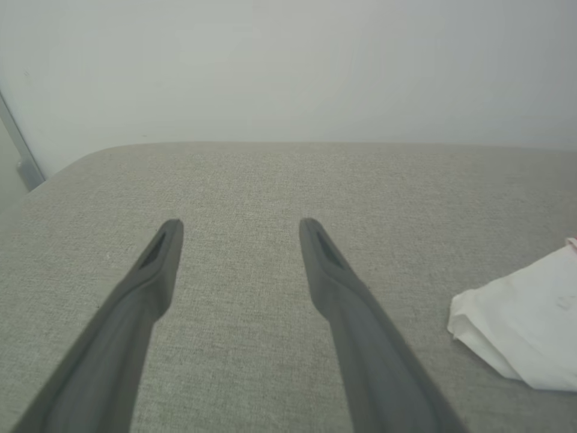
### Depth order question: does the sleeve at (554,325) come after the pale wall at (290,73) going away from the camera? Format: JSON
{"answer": false}

